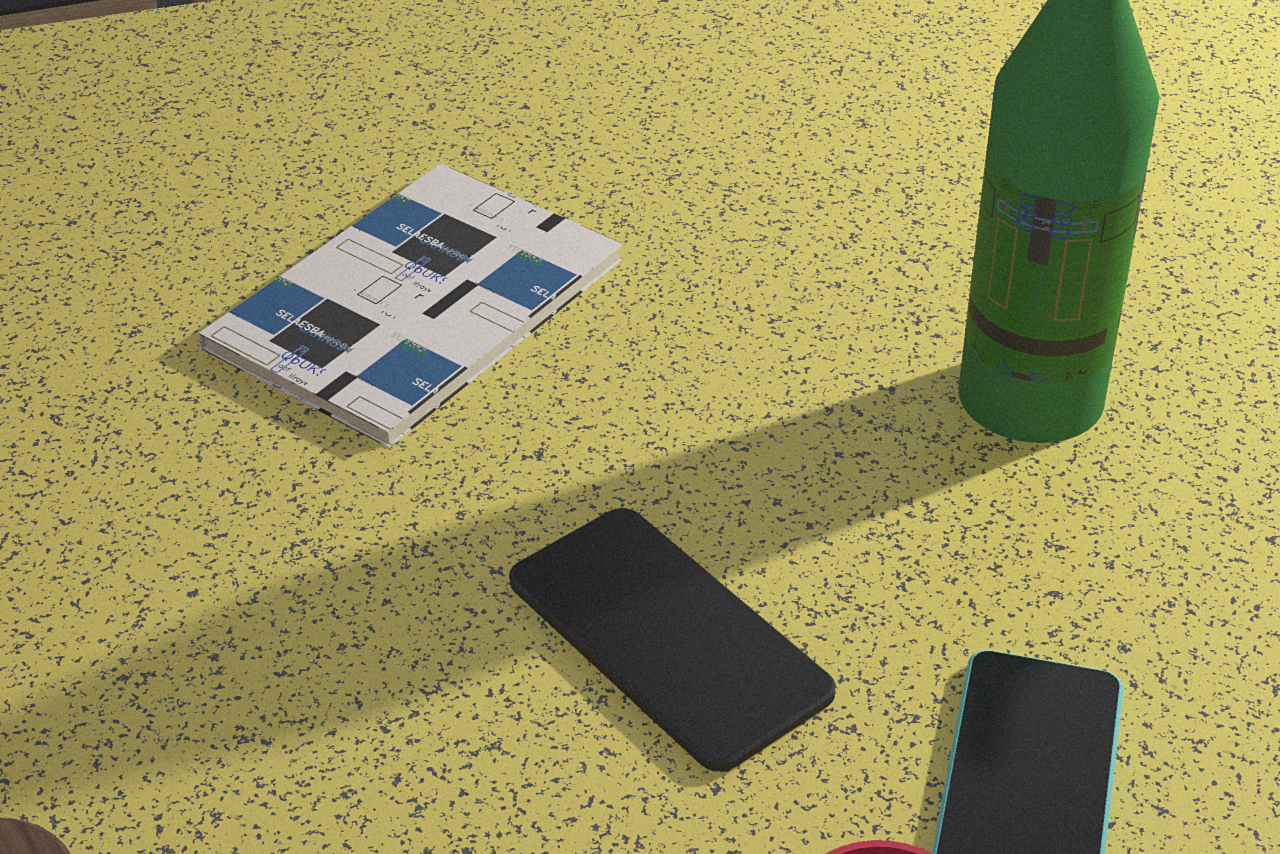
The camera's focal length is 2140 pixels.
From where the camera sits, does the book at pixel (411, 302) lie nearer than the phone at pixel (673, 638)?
No.
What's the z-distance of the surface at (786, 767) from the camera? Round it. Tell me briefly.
It's roughly 93 centimetres from the lens.
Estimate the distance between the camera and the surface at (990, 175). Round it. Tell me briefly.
102 centimetres.
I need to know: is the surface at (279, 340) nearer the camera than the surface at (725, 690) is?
No.
